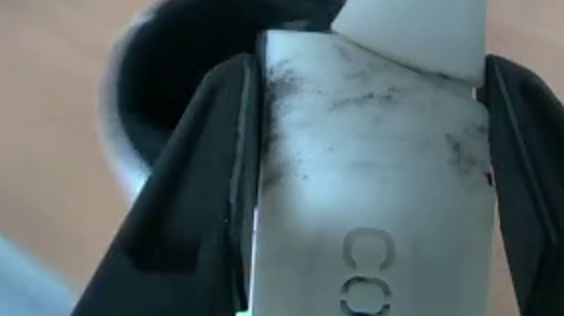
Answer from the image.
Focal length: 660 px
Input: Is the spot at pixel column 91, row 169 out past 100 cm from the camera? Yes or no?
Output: No
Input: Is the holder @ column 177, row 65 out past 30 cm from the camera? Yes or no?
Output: Yes
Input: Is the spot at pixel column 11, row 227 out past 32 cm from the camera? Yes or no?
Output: Yes
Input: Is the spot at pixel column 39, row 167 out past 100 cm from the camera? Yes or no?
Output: No
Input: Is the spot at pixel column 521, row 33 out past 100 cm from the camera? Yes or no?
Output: No
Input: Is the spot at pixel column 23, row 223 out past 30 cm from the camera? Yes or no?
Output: Yes
